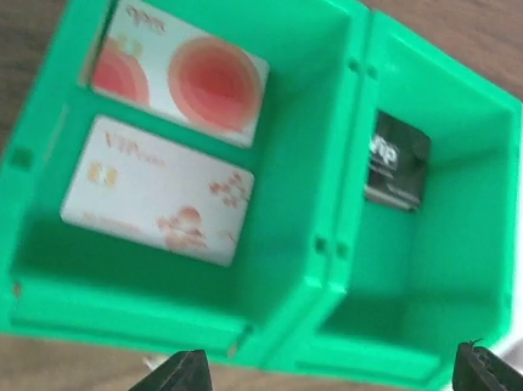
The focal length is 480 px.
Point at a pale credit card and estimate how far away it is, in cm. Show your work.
Pixel: (142, 187)
Opposite edges: (78, 166), (239, 227)
Apparent size = sqrt((239 - 78)^2 + (227 - 166)^2) = 172 px
Actual size: about 8.4 cm
Depth = focal length * actual size / apparent size = 480 * 8.4 / 172 = 23.4 cm
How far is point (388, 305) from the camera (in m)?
0.311
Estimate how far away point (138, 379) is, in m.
0.228
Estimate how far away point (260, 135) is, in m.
0.278
